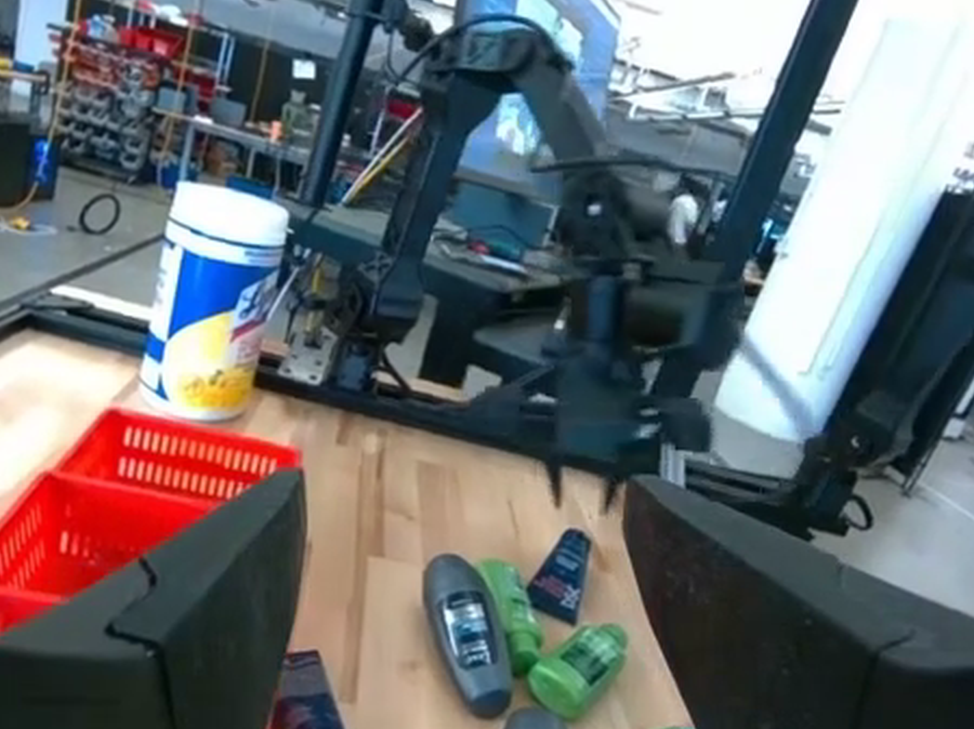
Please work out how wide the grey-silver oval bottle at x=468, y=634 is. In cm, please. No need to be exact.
Around 4 centimetres, I'd say.
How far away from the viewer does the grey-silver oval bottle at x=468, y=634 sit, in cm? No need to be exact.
About 43 centimetres.
